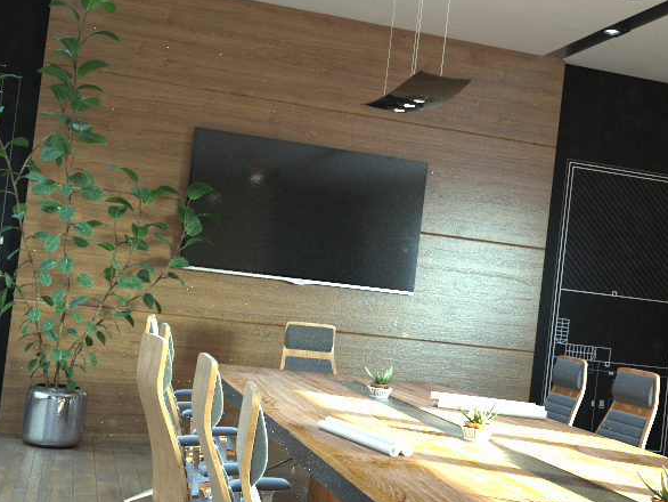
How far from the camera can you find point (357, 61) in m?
8.69

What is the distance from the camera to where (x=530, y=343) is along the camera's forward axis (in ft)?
29.7

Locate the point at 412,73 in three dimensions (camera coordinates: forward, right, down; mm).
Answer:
(8808, 684, -1547)

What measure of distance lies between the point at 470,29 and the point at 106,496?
4848 millimetres

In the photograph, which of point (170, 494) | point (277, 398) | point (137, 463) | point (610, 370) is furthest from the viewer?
point (610, 370)

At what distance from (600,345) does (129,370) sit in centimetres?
428

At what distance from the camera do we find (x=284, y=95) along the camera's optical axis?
8.53m

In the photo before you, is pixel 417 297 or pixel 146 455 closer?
pixel 146 455

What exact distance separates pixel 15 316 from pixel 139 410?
4.01 ft

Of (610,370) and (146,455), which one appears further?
(610,370)

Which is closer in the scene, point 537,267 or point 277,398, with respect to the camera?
point 277,398

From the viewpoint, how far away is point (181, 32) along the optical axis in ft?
27.3

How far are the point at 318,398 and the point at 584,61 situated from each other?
5.07 metres

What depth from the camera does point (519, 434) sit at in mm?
4817

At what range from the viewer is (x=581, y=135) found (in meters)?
9.31

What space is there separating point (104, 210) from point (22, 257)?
28.6 inches

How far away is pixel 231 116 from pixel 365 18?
142 centimetres

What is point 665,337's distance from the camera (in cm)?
950

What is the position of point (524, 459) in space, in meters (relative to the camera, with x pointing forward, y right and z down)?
(4.03, 0.77, 0.84)

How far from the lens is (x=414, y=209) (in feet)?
28.6

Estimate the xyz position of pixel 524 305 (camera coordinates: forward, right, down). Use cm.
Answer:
(904, 172, 49)

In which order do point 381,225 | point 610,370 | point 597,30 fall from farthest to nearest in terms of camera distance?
point 610,370 → point 381,225 → point 597,30

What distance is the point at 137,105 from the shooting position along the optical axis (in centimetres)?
824
